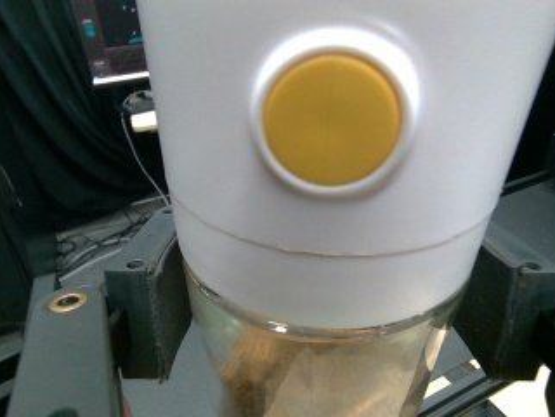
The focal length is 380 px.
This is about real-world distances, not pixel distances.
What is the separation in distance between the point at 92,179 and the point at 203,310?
1.967 metres

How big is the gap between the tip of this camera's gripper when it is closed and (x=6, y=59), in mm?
1786

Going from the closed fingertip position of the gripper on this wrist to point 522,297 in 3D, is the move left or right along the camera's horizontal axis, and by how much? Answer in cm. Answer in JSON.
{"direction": "right", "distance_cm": 3.6}

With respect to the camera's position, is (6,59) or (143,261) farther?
(6,59)

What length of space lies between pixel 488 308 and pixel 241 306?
5.4 centimetres

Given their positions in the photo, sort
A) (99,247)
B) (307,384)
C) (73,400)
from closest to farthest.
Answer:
(73,400), (307,384), (99,247)

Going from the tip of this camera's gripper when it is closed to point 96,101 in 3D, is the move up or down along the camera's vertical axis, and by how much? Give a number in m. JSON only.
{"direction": "up", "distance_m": 0.469}

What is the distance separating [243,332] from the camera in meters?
0.067

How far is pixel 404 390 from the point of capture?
75mm

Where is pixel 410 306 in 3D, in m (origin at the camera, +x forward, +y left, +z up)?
(0.062, -0.022, -0.016)

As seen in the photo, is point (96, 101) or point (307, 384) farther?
point (96, 101)

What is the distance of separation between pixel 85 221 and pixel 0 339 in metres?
0.698

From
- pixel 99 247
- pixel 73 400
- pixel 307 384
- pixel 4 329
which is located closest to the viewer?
pixel 73 400

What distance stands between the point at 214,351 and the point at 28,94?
1831 mm

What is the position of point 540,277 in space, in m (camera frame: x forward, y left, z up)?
(0.070, -0.050, -0.013)

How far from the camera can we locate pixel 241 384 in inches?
3.02

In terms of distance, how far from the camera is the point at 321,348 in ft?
0.211

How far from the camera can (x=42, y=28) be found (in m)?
1.469

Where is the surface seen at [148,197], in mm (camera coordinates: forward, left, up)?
(2009, 686, 60)

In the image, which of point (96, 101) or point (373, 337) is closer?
point (373, 337)

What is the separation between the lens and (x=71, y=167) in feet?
5.777

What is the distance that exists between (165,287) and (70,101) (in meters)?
1.816

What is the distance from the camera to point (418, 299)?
2.43 inches

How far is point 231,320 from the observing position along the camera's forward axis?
6.8 cm

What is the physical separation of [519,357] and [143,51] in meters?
1.551

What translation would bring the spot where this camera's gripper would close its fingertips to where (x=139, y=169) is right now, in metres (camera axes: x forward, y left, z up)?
(1.766, 0.696, 0.202)

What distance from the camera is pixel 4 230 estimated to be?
1212 mm
